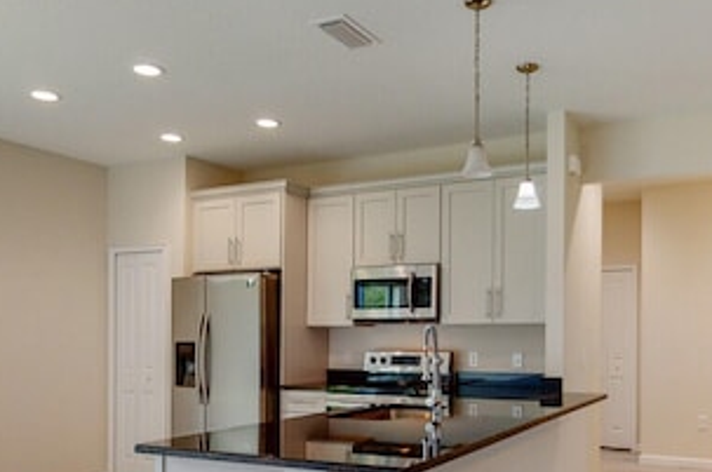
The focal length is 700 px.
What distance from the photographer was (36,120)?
17.2 feet

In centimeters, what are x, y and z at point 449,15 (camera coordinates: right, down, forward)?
(45, -101, 326)

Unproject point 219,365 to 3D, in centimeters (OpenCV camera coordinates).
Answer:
(-106, 105, 564)

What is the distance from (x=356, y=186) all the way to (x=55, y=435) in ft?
10.5

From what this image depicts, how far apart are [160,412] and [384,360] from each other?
2004mm

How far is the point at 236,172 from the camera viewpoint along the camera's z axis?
22.3 feet

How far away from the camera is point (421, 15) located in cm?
327

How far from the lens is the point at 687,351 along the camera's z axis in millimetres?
6315

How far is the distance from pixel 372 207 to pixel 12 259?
9.34 feet

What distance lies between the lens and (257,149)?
5.94 meters

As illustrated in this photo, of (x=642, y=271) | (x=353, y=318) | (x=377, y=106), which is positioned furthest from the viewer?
(x=642, y=271)

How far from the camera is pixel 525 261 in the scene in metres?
4.87

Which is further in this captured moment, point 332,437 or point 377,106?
point 377,106

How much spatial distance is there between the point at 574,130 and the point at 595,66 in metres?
1.04

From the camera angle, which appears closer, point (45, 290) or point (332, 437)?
point (332, 437)

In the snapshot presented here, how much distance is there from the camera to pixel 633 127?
4.77 m

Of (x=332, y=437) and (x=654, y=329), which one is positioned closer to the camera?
(x=332, y=437)

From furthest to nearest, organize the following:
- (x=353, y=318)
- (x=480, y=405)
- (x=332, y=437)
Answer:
(x=353, y=318) > (x=480, y=405) > (x=332, y=437)

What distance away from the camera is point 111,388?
6.35m

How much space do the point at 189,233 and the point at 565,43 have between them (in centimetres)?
375

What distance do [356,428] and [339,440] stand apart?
357mm

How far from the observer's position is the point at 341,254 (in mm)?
5740

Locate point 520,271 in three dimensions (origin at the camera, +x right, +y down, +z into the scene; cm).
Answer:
(119, 26, 488)
